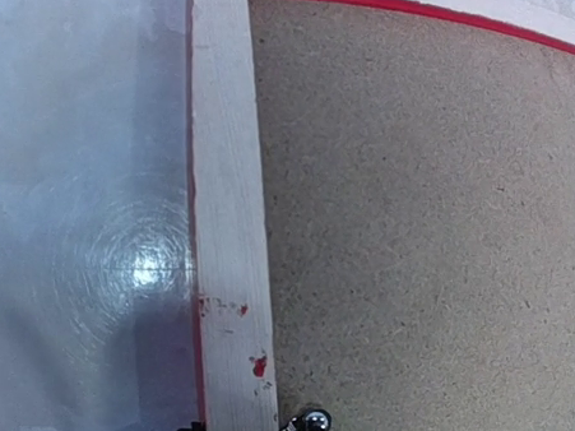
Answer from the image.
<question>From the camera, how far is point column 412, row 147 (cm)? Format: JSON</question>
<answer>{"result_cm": 12.6}</answer>
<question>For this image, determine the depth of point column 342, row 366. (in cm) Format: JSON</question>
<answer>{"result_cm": 10.7}</answer>
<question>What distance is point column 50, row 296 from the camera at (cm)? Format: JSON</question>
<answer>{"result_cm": 9.9}</answer>
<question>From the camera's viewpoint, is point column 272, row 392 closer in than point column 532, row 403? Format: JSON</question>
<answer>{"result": true}</answer>
